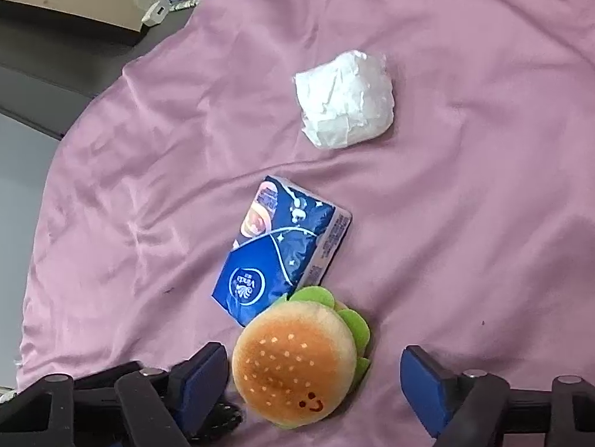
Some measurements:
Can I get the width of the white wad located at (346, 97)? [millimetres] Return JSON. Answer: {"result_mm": 45}
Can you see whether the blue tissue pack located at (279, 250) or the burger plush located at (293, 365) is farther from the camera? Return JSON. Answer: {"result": "blue tissue pack"}
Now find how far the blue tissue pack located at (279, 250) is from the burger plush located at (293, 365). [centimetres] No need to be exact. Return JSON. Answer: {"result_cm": 6}
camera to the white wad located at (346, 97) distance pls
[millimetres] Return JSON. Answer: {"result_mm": 191}
